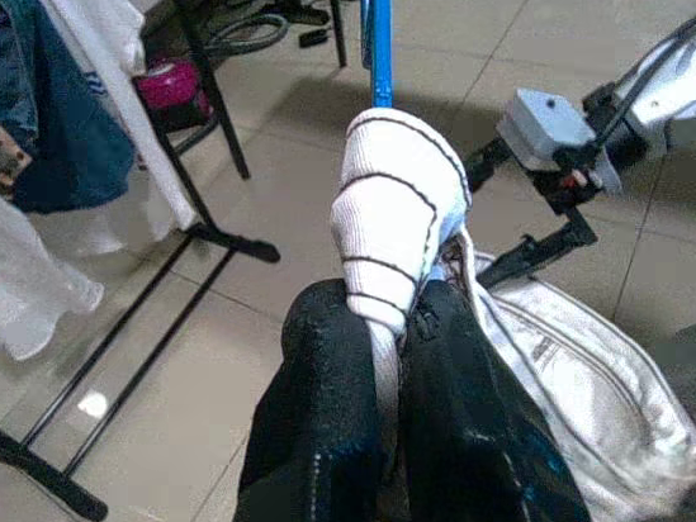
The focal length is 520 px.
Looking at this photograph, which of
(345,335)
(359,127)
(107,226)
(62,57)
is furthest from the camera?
(107,226)

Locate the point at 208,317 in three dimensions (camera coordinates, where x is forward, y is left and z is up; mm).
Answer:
(1189, 323, -132)

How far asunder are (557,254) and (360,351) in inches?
12.33

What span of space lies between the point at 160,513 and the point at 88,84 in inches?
30.29

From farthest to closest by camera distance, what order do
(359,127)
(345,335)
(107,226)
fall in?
(107,226) → (359,127) → (345,335)

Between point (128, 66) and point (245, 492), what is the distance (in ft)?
3.01

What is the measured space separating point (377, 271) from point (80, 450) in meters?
1.18

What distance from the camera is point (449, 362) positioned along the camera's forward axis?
2.67 inches

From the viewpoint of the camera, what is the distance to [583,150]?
1.087 feet

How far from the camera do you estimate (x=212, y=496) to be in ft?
3.12

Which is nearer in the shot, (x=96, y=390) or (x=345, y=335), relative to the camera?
(x=345, y=335)

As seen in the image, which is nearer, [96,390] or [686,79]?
[686,79]

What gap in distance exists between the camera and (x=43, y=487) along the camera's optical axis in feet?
3.36

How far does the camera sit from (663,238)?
3.674 feet

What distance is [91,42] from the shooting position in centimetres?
78.6

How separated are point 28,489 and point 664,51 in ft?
4.10

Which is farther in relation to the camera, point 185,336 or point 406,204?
point 185,336

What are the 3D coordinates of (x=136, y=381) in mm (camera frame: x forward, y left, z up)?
(1114, 462, -265)

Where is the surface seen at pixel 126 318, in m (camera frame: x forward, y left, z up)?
(1.217, 0.528, -0.138)

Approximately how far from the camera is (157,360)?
114.4 cm

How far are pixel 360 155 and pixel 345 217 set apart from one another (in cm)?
1.2

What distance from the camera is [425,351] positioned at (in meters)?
0.07

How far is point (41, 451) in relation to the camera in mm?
1074
